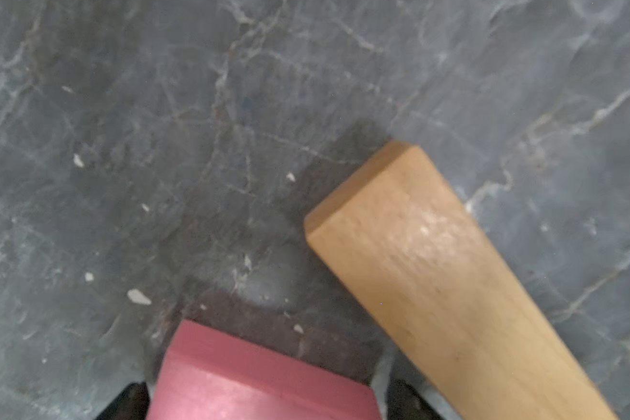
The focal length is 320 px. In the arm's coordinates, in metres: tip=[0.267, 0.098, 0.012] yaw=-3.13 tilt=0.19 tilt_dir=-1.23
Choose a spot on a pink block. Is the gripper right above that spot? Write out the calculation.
Pink block: pixel (247, 408)
Where the gripper would land: (280, 397)
Gap right in the image ≈ -0.008 m
Gap up in the image ≈ 0.006 m, ignoring height (the point only appears below the landing spot because of the viewpoint)
Image right, in the arm's axes = (cos(yaw), sin(yaw)) = (cos(-3.13), sin(-3.13)) = (-1.000, -0.012)
Image up, in the arm's axes = (-sin(yaw), cos(yaw)) = (0.012, -1.000)
Move = gap right · image right + gap up · image up = -0.008 · (-1.000, -0.012) + 0.006 · (0.012, -1.000) = (0.008, -0.006) m
Target = tip + move = (0.267, 0.098) + (0.008, -0.006) = (0.275, 0.092) m
Distance to move = √(0.008² + (-0.006)²) = 0.010 m
Lined up (within 0.02 m)? 0.010 < 0.02, so yes
